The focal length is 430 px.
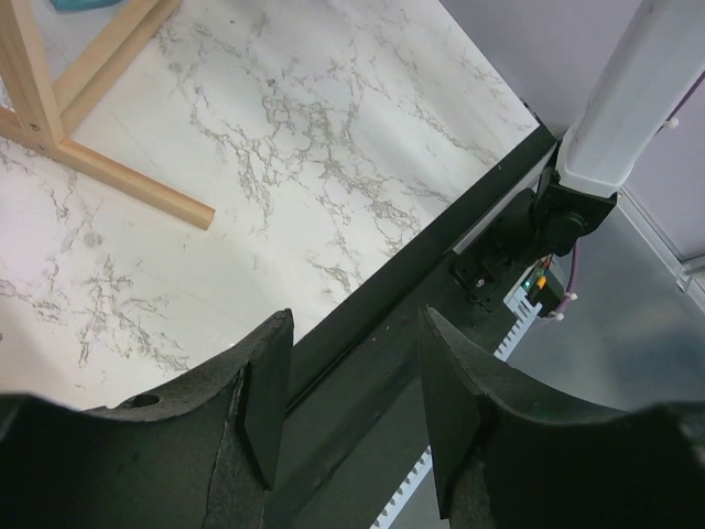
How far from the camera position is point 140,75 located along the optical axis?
0.402 m

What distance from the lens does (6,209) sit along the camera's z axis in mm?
320

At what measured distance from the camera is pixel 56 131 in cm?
31.7

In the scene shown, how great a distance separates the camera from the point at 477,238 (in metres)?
0.512

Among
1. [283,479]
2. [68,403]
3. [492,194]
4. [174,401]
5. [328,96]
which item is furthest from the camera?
[492,194]

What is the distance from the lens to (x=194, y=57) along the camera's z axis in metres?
0.434

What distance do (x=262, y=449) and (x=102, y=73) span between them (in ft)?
1.284

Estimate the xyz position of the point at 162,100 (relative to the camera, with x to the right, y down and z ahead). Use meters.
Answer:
(-0.185, -0.156, 0.404)

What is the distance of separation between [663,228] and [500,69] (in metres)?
0.370

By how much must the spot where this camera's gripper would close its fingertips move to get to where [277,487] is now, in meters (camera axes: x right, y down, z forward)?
(-0.062, 0.153, 0.184)

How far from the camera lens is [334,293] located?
41.5cm

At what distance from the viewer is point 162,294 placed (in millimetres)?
347

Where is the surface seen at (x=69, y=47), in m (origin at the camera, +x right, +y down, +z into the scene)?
(-0.259, -0.195, 0.382)

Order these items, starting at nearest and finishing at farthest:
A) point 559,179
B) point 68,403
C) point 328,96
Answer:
point 68,403, point 559,179, point 328,96

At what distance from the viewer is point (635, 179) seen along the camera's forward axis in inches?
26.66

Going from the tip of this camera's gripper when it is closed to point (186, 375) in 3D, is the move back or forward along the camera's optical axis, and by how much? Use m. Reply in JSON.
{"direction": "back", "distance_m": 0.057}

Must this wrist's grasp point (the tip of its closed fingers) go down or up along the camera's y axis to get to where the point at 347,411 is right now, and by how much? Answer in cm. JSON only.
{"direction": "down", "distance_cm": 10.9}

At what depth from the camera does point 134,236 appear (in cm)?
35.3

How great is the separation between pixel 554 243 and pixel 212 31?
0.423m

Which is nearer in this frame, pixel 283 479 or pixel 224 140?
pixel 283 479

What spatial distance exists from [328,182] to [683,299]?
594 millimetres

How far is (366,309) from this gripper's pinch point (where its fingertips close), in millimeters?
278

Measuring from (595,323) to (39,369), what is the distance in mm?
591

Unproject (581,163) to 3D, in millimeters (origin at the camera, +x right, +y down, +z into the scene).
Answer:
(194, -89, 374)

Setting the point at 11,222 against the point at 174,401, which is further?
the point at 11,222

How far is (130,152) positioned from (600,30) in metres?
0.621
